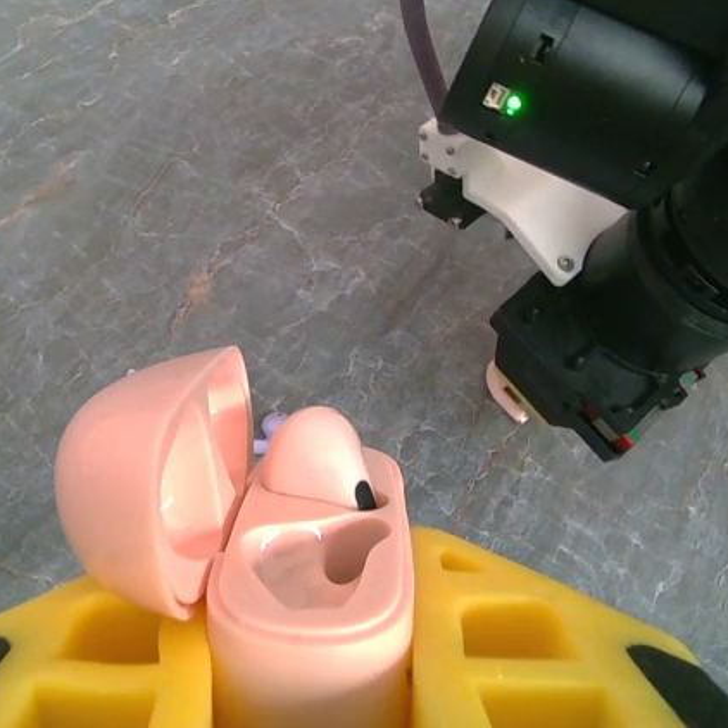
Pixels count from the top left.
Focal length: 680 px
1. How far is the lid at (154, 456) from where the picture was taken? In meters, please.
Roughly 0.06 meters.
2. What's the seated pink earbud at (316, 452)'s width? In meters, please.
0.01 meters or so.
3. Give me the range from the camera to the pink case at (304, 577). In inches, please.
It's 3 inches away.
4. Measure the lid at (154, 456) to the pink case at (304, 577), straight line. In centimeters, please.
Around 2 centimeters, point to point.
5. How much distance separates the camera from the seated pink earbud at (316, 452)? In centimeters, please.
Around 8 centimeters.
